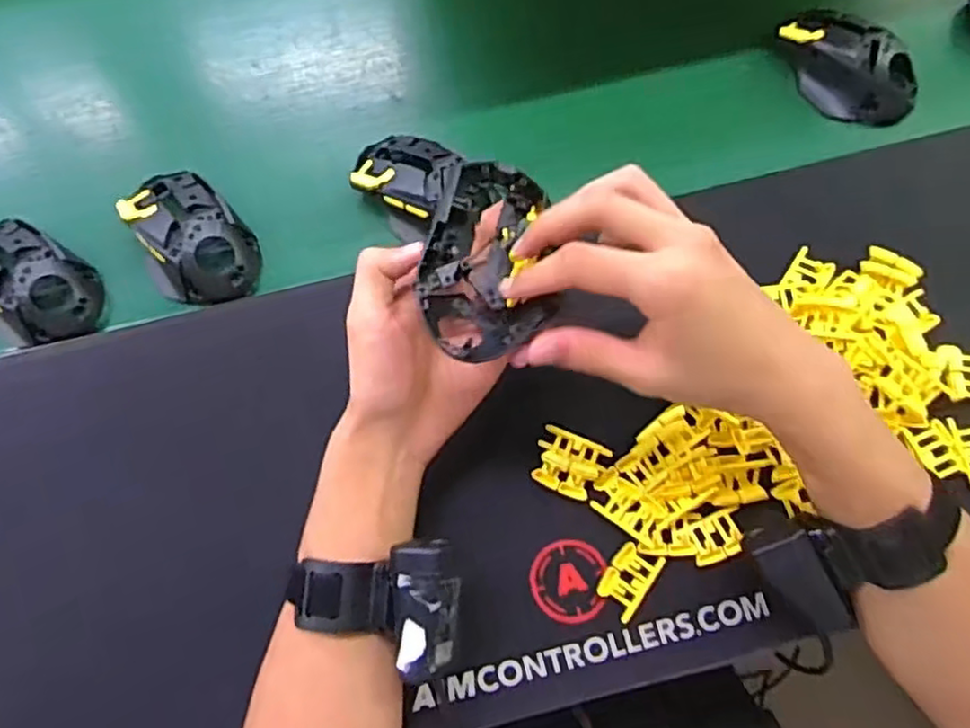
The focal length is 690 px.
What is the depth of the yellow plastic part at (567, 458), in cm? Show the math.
Opposite edges: (538, 441), (607, 471)
True span ≈ 4.7 cm
Span in pixels = √((607 - 538)² + (471 - 441)²) = 75 px
Depth = focal length · true span / span in pixels = 690 · 4.7 / 75 = 43.2 cm
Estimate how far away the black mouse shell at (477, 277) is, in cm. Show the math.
Opposite edges: (483, 161), (483, 363)
True span ≈ 11.1 cm
Span in pixels = 363 - 161 = 202 px
Depth = focal length · true span / span in pixels = 690 · 11.1 / 202 = 37.9 cm
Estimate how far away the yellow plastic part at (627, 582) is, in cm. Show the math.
Opposite edges: (664, 557), (622, 624)
True span ≈ 4.7 cm
Span in pixels = √((664 - 622)² + (624 - 557)²) = 79 px
Depth = focal length · true span / span in pixels = 690 · 4.7 / 79 = 41.1 cm
